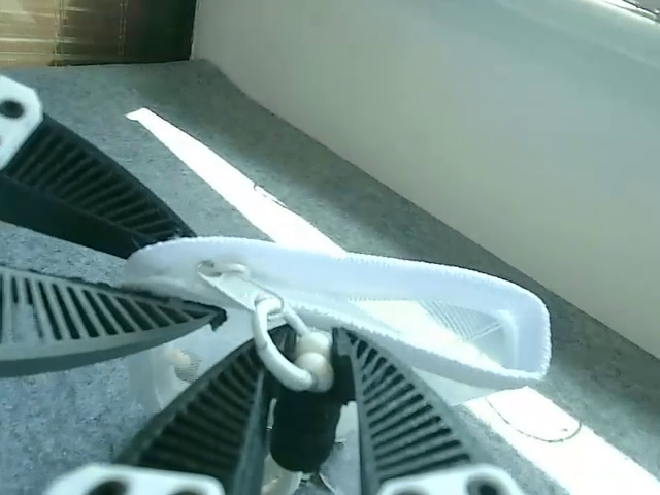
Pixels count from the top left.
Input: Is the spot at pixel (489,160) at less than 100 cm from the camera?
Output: yes
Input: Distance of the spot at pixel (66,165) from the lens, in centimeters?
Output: It's about 12 cm away.
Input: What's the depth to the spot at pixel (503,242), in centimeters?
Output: Roughly 53 cm from the viewpoint.
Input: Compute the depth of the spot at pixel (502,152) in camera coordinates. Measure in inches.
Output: It's about 20 in away.
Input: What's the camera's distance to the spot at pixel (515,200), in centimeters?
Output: About 51 cm from the camera.
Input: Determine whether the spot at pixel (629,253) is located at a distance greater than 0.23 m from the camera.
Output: yes
